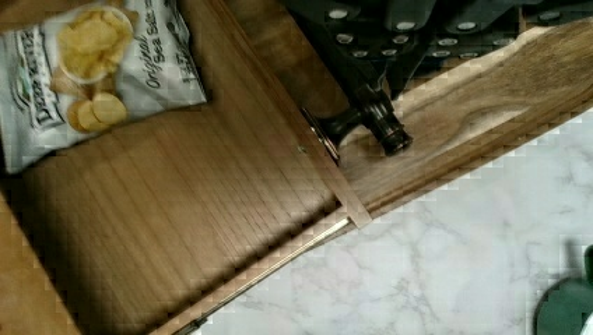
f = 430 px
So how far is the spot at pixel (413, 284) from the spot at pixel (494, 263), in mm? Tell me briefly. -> Straight-line distance, the spot at pixel (413, 284) to the spot at pixel (494, 263): 76 mm.
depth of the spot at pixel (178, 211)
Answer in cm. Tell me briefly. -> From where the picture was taken, the spot at pixel (178, 211) is about 38.3 cm away.
